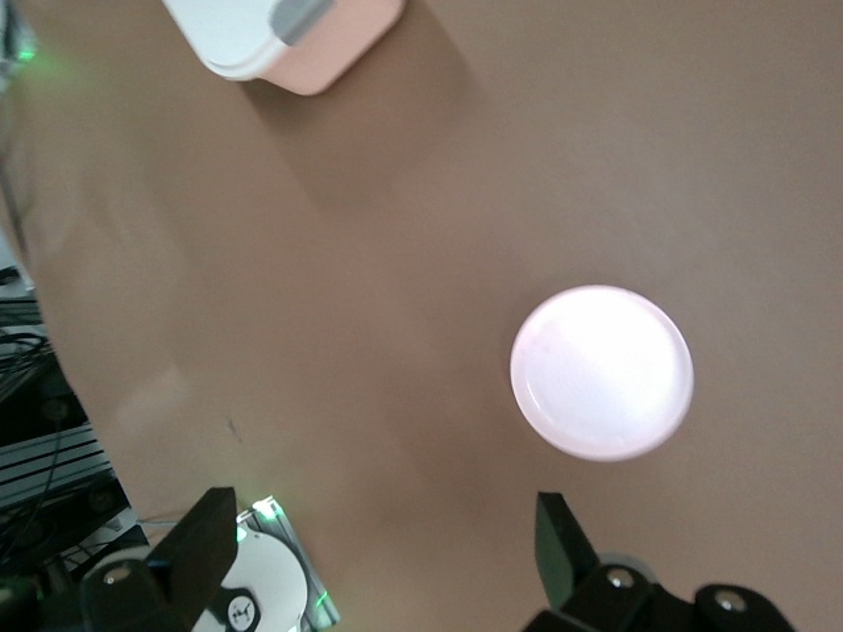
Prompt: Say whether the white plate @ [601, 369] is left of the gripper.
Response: no

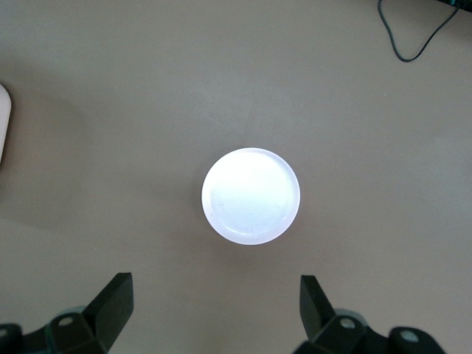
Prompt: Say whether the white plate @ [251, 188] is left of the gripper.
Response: no

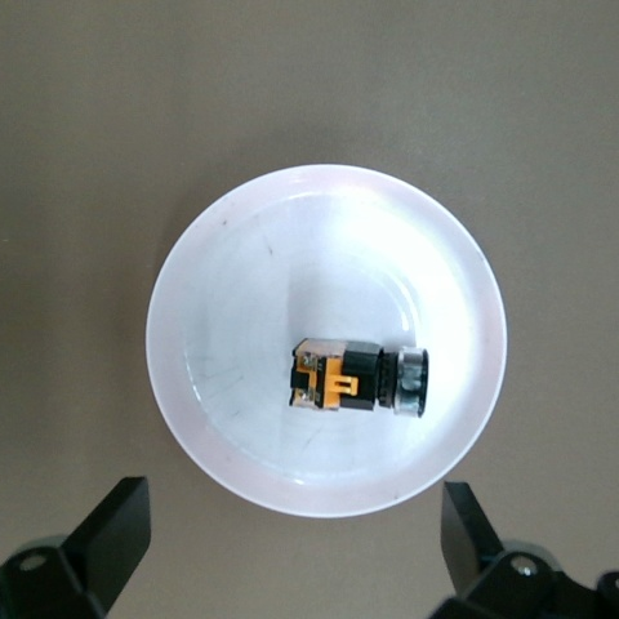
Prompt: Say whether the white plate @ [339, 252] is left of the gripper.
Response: no

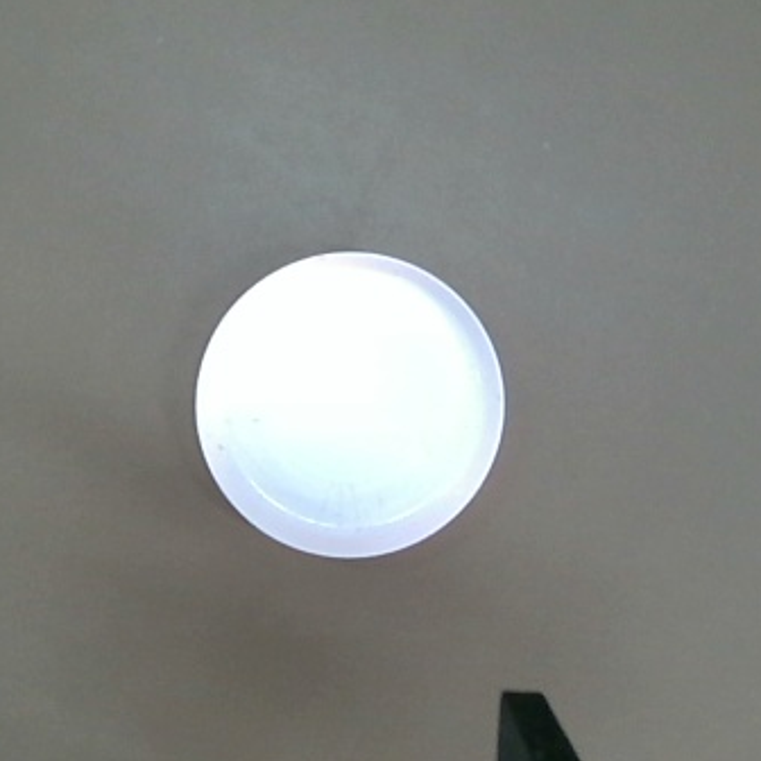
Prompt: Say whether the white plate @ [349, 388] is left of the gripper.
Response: no

